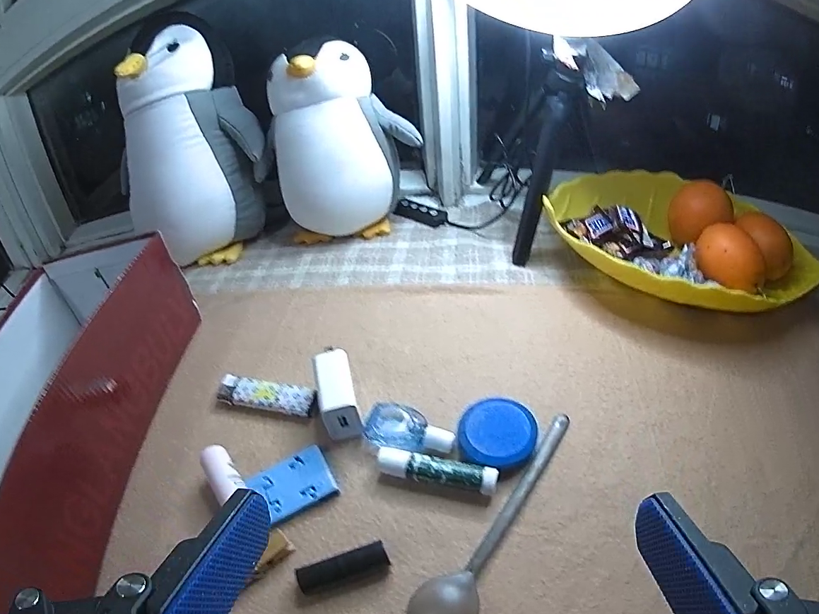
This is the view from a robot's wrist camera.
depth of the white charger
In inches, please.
10
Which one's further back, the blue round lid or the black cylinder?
blue round lid
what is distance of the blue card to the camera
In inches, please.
10
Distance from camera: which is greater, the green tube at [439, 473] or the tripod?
tripod
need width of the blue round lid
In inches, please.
2
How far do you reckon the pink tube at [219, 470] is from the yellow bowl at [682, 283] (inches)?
14
